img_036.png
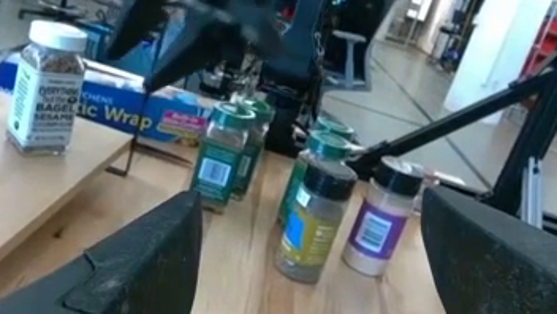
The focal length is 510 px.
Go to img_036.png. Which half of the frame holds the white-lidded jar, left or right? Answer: left
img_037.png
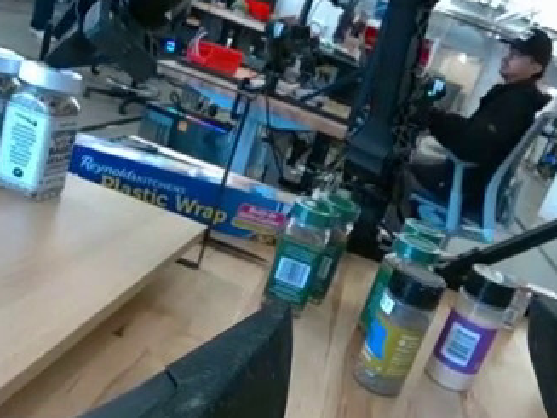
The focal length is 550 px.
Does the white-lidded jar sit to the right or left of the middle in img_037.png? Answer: left
